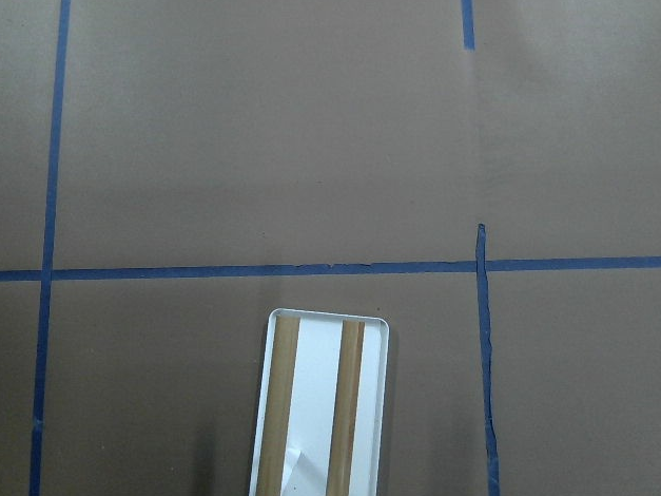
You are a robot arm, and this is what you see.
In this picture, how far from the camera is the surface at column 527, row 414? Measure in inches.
roughly 16.4in
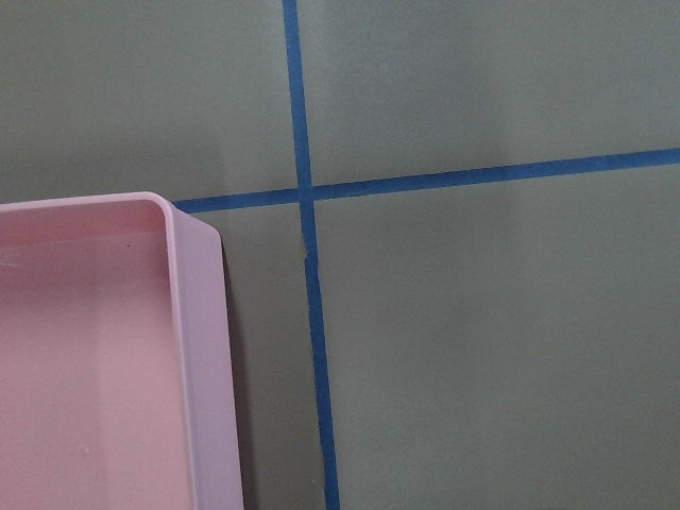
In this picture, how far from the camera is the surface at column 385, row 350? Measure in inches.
roughly 13.6in
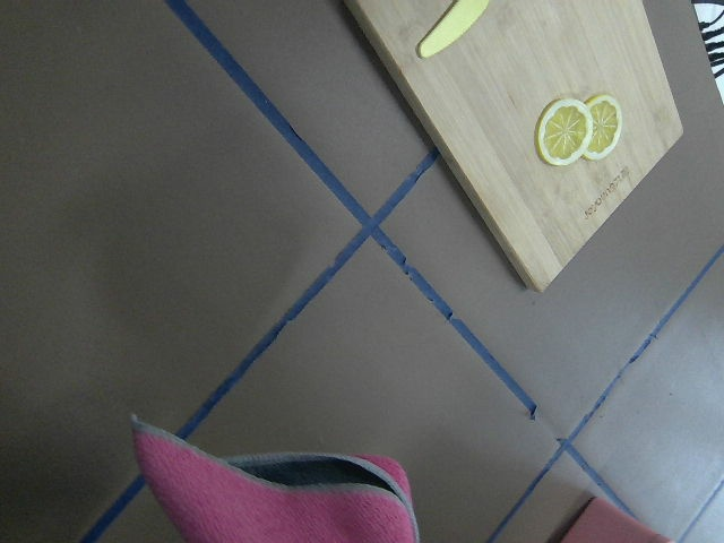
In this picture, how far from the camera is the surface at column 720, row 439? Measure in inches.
roughly 32.1in
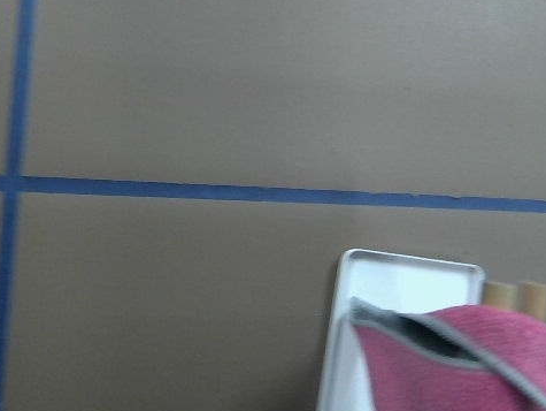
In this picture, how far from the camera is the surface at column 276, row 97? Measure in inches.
roughly 14.5in
